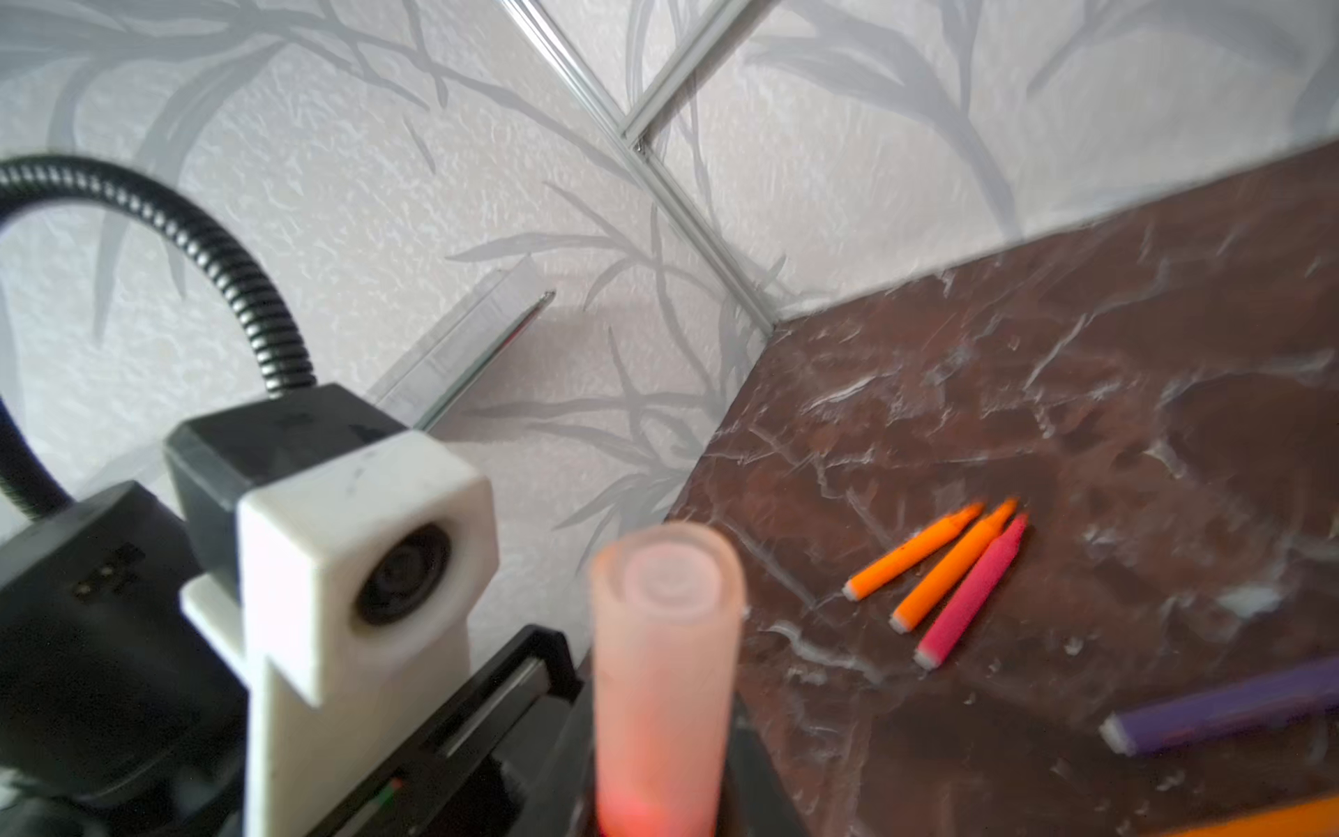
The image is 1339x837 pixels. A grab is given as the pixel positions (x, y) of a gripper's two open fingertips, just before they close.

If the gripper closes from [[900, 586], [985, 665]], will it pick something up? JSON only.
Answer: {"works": true}

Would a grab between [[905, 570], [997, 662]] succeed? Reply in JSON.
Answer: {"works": false, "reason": "blocked"}

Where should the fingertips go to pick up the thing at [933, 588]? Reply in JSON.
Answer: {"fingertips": [[929, 567], [1000, 619]]}

